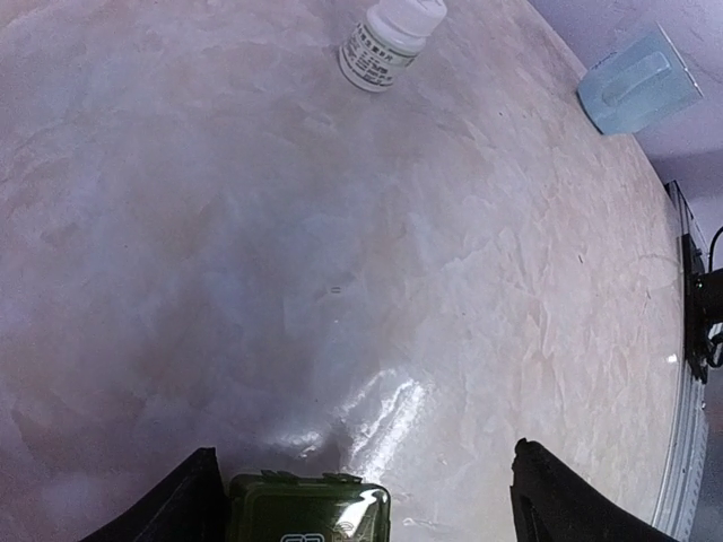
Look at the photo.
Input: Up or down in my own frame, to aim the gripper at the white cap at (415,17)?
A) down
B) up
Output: B
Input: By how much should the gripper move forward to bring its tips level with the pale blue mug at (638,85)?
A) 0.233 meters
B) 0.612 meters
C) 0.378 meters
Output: A
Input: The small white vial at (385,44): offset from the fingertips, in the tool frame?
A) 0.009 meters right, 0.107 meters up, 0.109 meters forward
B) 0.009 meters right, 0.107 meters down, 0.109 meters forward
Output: A
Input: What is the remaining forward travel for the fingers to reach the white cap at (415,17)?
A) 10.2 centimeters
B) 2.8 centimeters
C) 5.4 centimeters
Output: A
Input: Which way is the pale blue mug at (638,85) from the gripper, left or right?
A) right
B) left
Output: A
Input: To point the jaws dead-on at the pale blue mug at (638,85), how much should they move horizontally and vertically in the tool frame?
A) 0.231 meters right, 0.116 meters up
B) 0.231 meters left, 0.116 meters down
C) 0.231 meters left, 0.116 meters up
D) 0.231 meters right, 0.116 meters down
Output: A
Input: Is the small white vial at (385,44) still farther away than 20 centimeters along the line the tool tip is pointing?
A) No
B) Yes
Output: A
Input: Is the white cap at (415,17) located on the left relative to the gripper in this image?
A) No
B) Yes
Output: A
